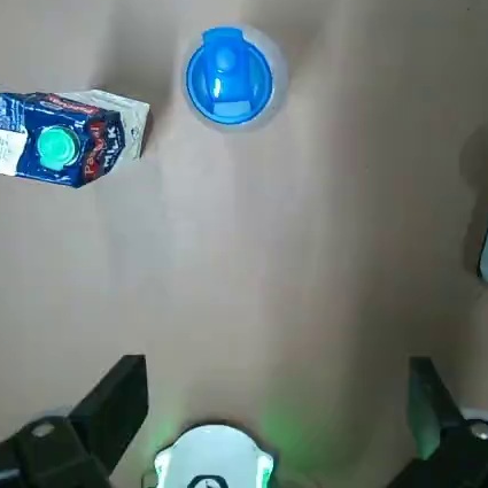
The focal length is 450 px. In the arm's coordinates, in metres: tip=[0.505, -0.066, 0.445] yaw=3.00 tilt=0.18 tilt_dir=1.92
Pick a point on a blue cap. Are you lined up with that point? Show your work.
Blue cap: at (229, 74)
Spot straight below the gripper: (274, 162)
Gap right in the image ≈ -0.031 m
Gap up in the image ≈ 0.103 m
Image right, in the arm's axes = (cos(yaw), sin(yaw)) = (cos(3.00), sin(3.00)) = (-0.990, 0.141)
Image up, in the arm's axes = (-sin(yaw), cos(yaw)) = (-0.141, -0.990)
Move = gap right * image right + gap up * image up = -0.031 * (-0.990, 0.141) + 0.103 * (-0.141, -0.990) = (0.016, -0.106) m
New position = tip + move = (0.505, -0.066) + (0.016, -0.106) = (0.521, -0.172) m
Distance to move = sqrt(0.016^2 + (-0.106)^2) = 0.107 m
Lined up (within 0.02 m)? 0.107 >= 0.02, so no
